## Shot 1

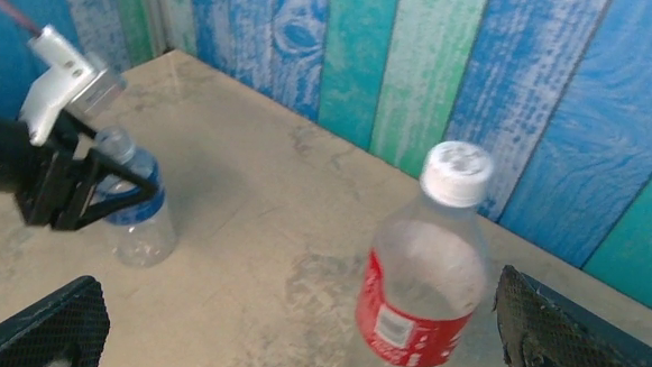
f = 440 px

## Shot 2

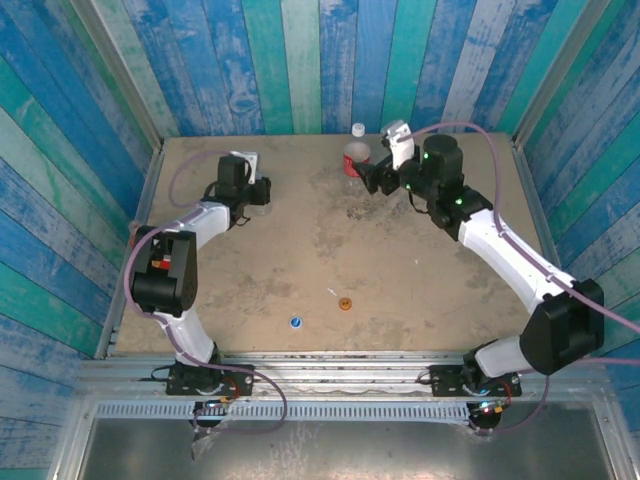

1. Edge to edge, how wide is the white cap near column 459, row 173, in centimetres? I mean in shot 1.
about 2.9 cm
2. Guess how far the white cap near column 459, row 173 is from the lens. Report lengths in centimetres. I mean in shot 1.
about 20.2 cm
